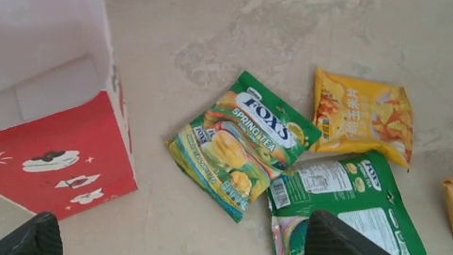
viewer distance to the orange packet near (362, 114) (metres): 0.505
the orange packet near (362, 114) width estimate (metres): 0.140
